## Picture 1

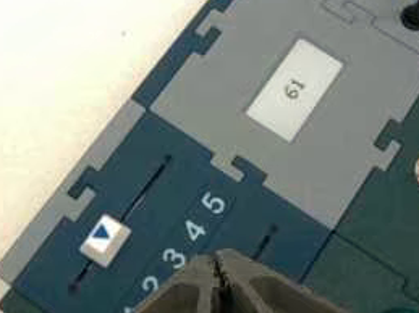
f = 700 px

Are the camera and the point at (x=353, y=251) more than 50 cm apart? no
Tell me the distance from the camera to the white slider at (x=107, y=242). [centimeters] 30.1
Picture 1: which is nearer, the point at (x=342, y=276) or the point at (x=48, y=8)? point at (x=342, y=276)
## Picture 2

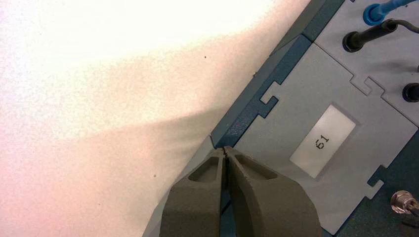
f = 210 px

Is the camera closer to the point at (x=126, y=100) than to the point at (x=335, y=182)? no
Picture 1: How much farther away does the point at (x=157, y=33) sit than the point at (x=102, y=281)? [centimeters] 12.7
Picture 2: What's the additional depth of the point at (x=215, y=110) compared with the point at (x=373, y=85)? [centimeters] 7.3
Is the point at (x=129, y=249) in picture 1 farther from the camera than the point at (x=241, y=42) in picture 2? yes
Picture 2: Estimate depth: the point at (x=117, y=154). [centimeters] 22.9
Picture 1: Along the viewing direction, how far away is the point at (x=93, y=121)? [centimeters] 40.4
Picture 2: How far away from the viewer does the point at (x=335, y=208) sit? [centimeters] 15.8
